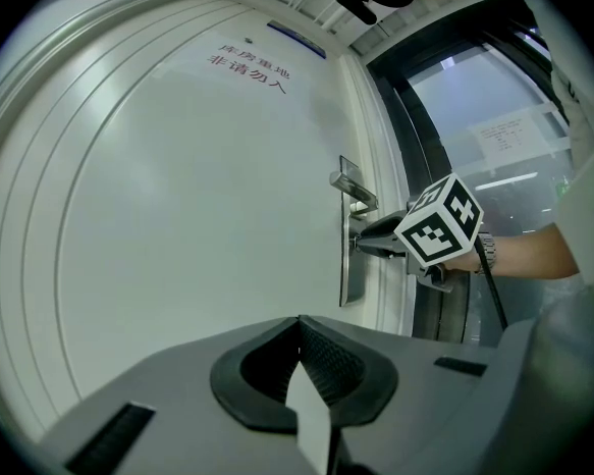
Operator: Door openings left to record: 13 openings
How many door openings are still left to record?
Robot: 13 openings
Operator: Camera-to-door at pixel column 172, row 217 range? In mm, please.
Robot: approx. 150 mm
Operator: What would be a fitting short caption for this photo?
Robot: Handheld gripper at a door handle
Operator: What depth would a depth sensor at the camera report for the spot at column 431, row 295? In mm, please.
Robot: approx. 406 mm
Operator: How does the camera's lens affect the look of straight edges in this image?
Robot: The wide fisheye-style lens makes straight edges look curved, especially toward the sides.
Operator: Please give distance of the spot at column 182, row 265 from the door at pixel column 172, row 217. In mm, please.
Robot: approx. 57 mm
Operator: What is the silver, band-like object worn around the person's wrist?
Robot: It is a metal wristwatch.
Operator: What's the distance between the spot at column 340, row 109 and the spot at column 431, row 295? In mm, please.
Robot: approx. 667 mm
